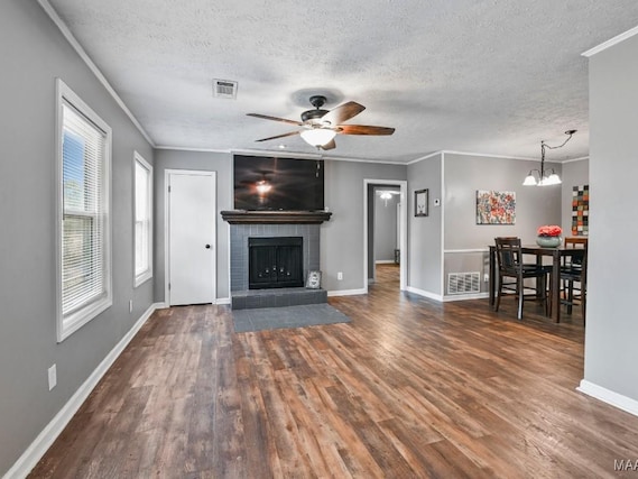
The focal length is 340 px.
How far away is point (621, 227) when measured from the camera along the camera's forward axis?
219 cm

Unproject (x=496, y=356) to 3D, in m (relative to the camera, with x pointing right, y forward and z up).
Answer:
(1.67, 3.13, -1.10)

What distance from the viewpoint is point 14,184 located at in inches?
65.2

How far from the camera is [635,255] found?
212 cm

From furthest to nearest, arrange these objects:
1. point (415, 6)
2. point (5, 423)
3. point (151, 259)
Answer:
point (151, 259), point (415, 6), point (5, 423)

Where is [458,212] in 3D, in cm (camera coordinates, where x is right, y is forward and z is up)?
(234, 559, 45)

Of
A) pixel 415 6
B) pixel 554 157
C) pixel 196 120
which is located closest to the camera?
pixel 415 6

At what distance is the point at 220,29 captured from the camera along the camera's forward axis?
84.6 inches

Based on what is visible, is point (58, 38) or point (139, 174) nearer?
point (58, 38)

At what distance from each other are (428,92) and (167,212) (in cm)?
403

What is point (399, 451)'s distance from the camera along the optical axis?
1786 millimetres

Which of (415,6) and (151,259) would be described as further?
(151,259)

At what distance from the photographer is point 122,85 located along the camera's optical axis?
302cm

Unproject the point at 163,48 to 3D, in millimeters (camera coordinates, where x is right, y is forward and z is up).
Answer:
(-1088, 2383, 1333)

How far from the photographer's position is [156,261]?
513cm

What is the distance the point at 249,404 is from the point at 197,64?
253cm

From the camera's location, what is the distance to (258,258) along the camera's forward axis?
18.1 ft

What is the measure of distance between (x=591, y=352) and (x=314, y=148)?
431 centimetres

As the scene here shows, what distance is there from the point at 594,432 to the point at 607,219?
4.49 feet

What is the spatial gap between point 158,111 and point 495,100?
3.48 meters

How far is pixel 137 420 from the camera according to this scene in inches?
84.1

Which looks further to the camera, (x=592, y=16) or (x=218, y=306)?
(x=218, y=306)

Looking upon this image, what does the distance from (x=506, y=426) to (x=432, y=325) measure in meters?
2.15
